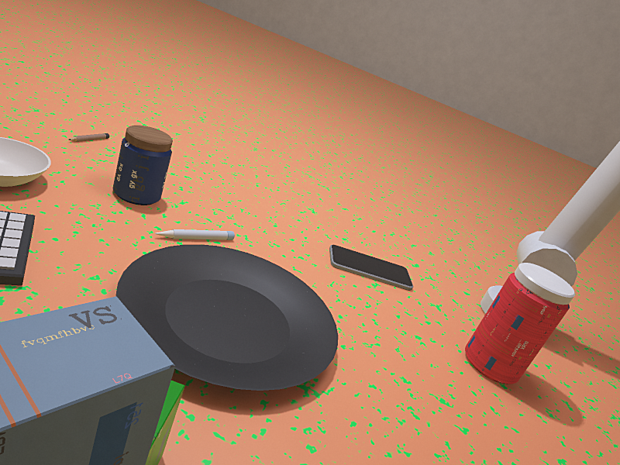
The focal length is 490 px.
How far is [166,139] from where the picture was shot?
28.64 inches

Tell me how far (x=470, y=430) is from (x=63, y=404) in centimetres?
49.3

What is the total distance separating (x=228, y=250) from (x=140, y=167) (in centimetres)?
18.1

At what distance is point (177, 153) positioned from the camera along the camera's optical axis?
3.220 ft

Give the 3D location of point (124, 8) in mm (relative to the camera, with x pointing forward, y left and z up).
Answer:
(2414, 913, 1104)

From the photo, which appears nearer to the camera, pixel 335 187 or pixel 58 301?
pixel 58 301

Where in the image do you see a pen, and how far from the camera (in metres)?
(90,137), 0.881 metres

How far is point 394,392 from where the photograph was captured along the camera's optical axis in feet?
1.860

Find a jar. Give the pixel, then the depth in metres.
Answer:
(518, 323), 0.619 metres

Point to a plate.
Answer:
(230,316)

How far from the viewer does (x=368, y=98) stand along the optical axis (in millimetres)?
2635

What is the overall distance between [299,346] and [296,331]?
3.0cm

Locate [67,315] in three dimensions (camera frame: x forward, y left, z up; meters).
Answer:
(0.214, 0.106, -0.036)

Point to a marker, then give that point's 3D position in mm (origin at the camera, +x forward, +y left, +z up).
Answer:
[198, 234], at (706, 160, -3)

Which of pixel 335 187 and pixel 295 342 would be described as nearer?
pixel 295 342

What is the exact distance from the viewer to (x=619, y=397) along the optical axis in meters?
0.740

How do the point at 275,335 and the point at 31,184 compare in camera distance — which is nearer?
the point at 275,335

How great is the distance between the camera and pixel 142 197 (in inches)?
28.82

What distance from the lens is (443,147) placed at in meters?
2.102

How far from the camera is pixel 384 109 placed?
246.2cm

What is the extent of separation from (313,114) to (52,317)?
162.9 centimetres
